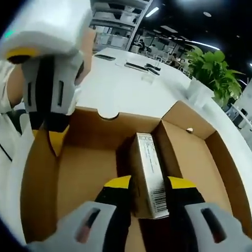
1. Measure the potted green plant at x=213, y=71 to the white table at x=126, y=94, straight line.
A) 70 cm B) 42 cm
B
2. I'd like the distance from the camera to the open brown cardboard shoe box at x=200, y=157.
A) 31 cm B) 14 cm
B
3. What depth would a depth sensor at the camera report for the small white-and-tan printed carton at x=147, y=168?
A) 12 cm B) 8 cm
A
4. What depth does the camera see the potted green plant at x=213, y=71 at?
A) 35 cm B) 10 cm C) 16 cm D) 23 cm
A
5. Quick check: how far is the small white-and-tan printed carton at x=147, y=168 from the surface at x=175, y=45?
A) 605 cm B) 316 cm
A
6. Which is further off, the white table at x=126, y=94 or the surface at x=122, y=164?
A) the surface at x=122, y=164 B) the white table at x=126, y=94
B
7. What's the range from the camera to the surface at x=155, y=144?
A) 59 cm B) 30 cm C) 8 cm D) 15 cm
D
